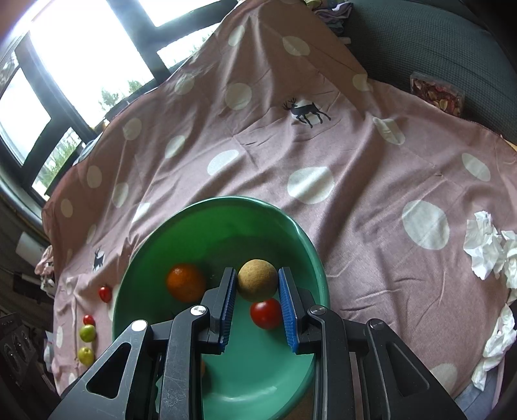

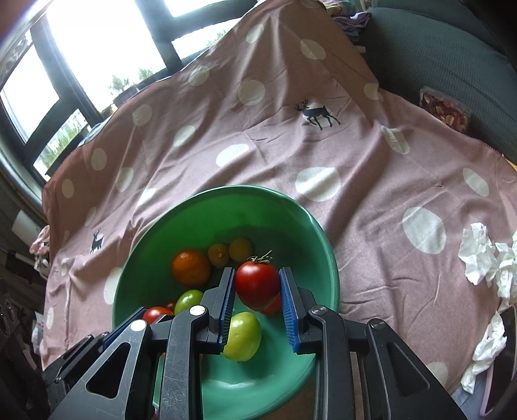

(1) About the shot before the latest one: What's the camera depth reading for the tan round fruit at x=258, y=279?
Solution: It's 10.8 centimeters away.
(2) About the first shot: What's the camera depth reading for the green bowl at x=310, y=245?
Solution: It's 11.4 centimeters away.
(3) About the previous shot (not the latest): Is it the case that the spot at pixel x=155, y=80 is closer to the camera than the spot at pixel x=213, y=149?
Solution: nope
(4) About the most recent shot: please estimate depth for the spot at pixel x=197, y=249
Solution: About 22.4 centimeters.
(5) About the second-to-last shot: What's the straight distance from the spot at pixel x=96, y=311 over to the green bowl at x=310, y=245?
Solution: About 42.8 centimeters, straight-line.
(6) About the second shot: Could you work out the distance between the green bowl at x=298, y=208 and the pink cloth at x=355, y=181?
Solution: ~13.2 centimeters
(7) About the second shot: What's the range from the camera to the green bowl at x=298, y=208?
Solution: 14.5 centimeters, roughly.
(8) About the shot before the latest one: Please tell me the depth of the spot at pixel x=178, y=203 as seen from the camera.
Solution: 33.4 centimeters.
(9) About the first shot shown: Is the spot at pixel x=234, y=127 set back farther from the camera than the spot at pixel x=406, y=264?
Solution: yep
